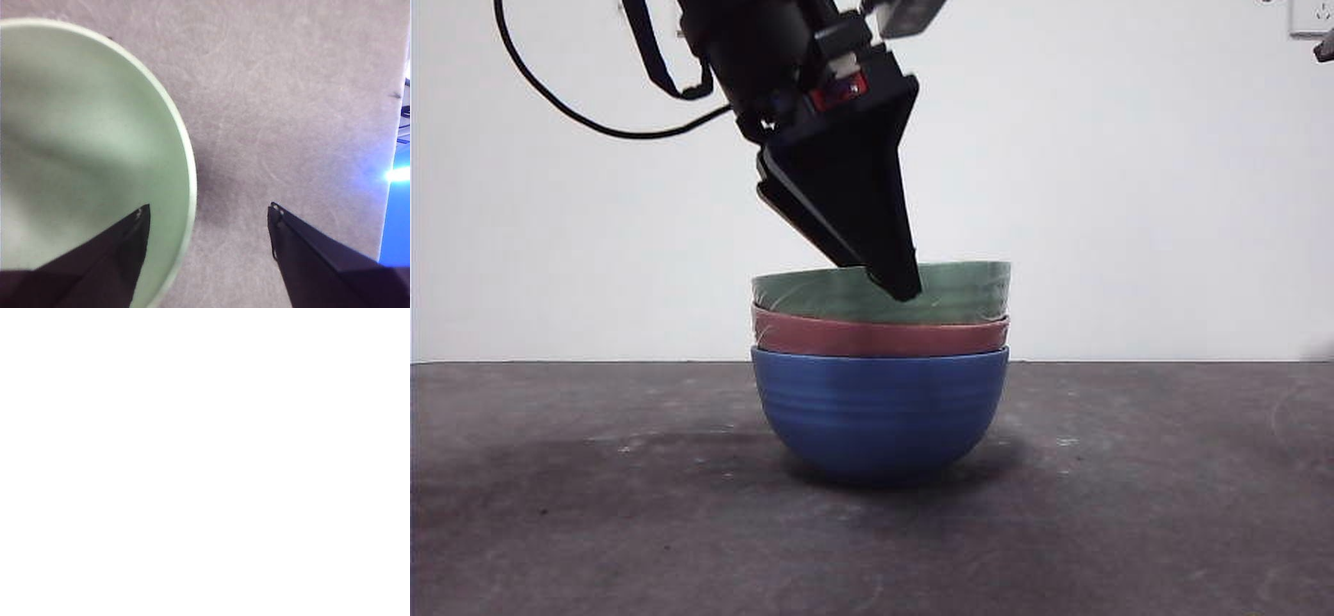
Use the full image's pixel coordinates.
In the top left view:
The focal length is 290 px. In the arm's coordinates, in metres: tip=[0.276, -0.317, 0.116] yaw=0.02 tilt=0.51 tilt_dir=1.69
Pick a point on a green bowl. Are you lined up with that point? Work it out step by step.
Green bowl: at (77, 142)
Where the gripper would land: (218, 206)
Gap right in the image ≈ -0.096 m
Gap up in the image ≈ 0.047 m
Image right, in the arm's axes = (cos(yaw), sin(yaw)) = (cos(0.02), sin(0.02)) = (1.000, 0.020)
Image up, in the arm's axes = (-sin(yaw), cos(yaw)) = (-0.020, 1.000)
Move = gap right × image right + gap up × image up = -0.096 × (1.000, 0.020) + 0.047 × (-0.020, 1.000) = (-0.097, 0.045) m
New position = tip + move = (0.276, -0.317) + (-0.097, 0.045) = (0.179, -0.272) m
Distance to move = √((-0.097)² + 0.045²) = 0.107 m
Lined up (within 0.02 m)? 0.107 ≥ 0.02, so no
